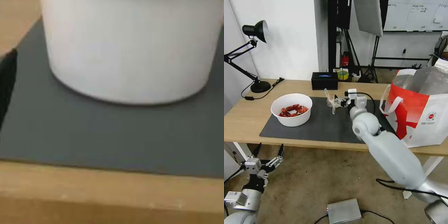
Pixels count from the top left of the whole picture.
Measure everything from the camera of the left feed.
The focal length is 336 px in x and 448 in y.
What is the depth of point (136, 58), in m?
0.321
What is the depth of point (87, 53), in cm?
32.4
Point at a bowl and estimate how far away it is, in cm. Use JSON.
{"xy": [131, 25], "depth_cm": 30.6}
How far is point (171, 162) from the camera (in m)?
0.280
